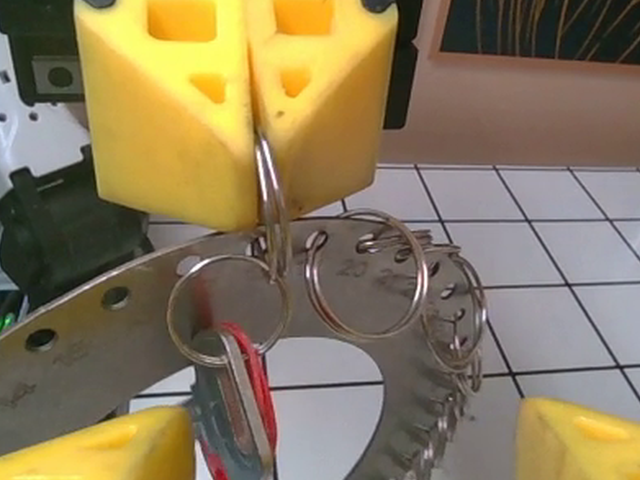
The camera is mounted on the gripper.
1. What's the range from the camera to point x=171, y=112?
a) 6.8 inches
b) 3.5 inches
b
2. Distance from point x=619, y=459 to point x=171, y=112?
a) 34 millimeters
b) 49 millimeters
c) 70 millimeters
c
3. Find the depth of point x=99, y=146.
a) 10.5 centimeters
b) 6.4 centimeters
a
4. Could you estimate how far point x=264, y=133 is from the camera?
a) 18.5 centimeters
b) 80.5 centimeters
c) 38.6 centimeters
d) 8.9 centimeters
d
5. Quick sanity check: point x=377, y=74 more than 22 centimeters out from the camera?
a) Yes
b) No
b
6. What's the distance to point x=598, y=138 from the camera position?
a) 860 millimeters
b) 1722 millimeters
a
